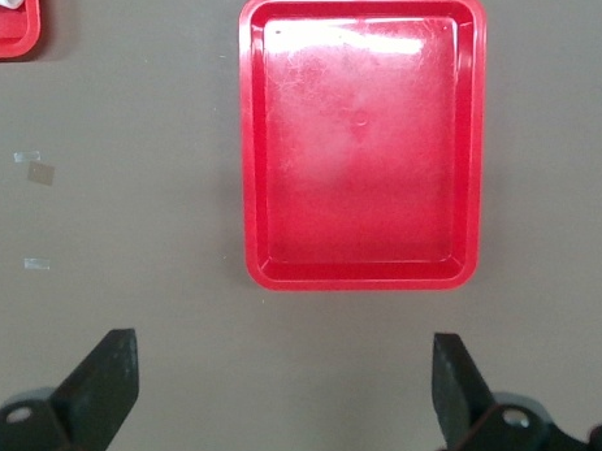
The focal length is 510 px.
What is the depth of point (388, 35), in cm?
56.2
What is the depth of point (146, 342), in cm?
61.9
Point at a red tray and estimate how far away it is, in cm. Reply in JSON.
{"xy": [362, 81], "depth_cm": 57.0}
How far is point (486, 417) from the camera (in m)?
0.107
